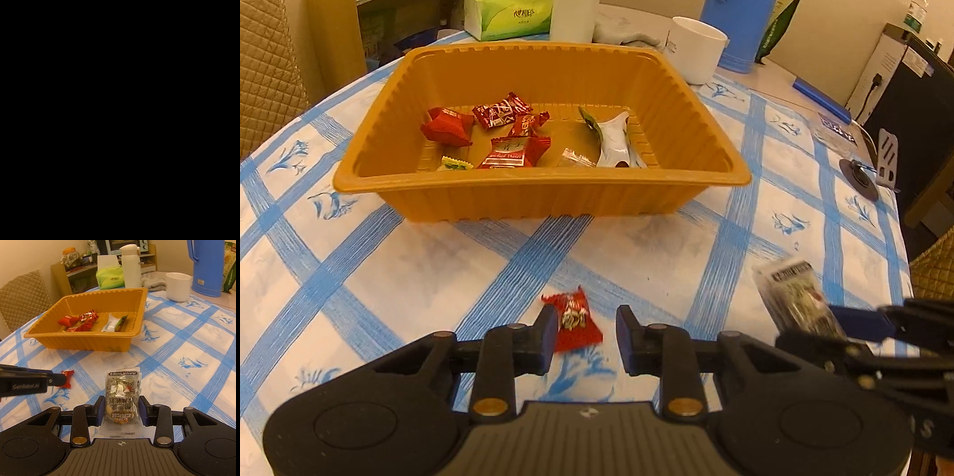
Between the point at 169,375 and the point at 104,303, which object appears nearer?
the point at 169,375

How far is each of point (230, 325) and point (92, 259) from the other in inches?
43.07

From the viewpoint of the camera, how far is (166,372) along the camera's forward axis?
23.9 centimetres

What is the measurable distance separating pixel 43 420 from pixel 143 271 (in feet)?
4.709

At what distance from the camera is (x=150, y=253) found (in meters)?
1.108

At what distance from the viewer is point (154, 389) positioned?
0.222 m

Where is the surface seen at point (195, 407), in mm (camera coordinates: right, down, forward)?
(117, 74, 187)

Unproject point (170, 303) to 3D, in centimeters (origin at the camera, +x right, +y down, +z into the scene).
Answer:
(16.4, -17.6, 41.1)

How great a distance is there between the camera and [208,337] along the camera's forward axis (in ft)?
0.928

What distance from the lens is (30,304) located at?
0.937 metres

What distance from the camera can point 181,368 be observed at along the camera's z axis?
0.239m

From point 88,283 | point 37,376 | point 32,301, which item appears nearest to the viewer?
point 37,376

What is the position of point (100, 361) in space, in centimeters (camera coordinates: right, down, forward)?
(-3.4, 0.6, 28.4)

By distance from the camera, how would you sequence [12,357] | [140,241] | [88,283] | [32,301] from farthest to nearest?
[88,283], [140,241], [32,301], [12,357]

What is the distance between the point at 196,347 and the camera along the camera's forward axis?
0.267 m

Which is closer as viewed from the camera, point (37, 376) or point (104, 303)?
point (37, 376)

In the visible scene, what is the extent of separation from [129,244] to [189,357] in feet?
4.293

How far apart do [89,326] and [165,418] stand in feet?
1.013

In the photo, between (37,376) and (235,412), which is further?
(235,412)

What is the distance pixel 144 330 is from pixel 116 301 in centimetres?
13.2

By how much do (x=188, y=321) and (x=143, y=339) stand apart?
0.138m

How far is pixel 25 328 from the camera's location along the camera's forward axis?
478 millimetres

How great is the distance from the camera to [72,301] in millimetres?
420
